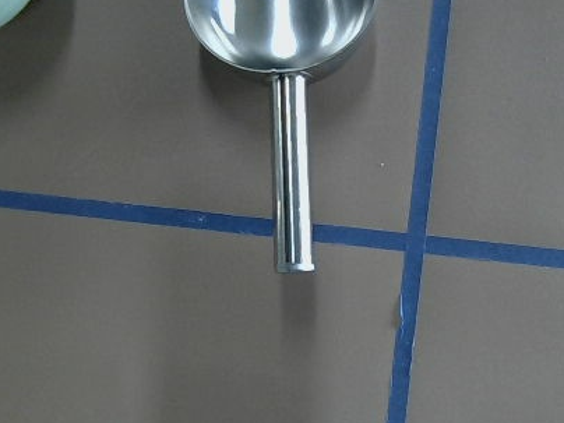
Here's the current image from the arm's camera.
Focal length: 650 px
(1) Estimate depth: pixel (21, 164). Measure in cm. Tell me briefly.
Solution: Measured from the camera, pixel (21, 164) is 37.7 cm away.
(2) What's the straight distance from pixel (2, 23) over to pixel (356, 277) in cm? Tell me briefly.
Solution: The estimated distance from pixel (356, 277) to pixel (2, 23) is 23.0 cm.
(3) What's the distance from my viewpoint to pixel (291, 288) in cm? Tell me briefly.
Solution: The depth of pixel (291, 288) is 35.4 cm.
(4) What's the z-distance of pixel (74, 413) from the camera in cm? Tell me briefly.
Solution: The z-distance from the camera to pixel (74, 413) is 36.9 cm.
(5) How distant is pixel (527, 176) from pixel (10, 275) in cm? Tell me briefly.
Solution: Pixel (527, 176) lies at a distance from pixel (10, 275) of about 29.2 cm.
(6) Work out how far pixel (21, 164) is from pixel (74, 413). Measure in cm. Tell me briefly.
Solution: The distance of pixel (21, 164) from pixel (74, 413) is about 14.4 cm.
